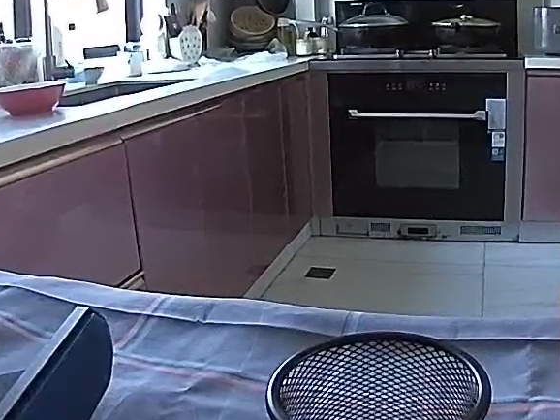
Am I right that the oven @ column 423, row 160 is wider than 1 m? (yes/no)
No
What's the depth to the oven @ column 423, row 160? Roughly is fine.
246 cm
